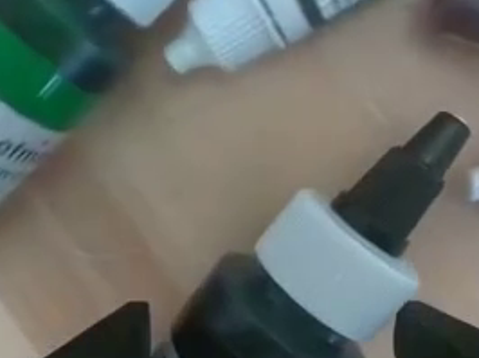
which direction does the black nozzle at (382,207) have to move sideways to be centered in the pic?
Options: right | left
left

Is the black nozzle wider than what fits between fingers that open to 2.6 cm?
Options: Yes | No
No

